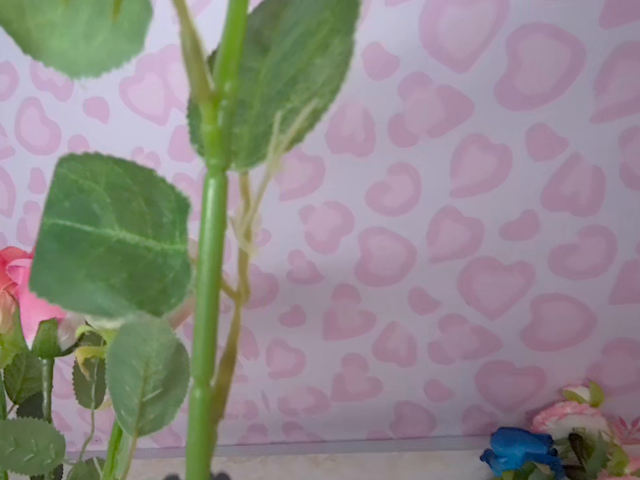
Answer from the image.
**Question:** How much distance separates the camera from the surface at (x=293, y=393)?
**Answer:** Roughly 0.648 m

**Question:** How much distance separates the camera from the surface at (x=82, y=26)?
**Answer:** Roughly 0.067 m

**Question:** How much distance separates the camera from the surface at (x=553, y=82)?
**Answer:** Roughly 0.496 m

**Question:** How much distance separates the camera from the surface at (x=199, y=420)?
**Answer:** Roughly 0.077 m

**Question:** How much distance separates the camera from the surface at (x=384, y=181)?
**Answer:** Roughly 0.535 m

